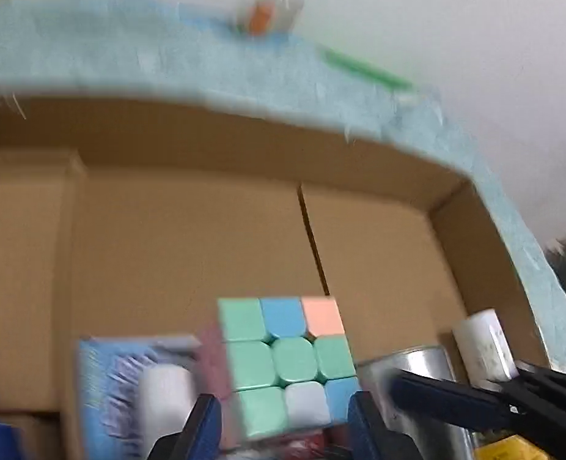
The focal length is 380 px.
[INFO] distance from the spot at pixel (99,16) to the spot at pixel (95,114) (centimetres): 40.7
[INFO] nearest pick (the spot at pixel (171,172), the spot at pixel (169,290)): spot at pixel (169,290)
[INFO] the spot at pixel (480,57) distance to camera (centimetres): 99.3
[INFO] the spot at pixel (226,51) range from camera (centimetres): 58.2
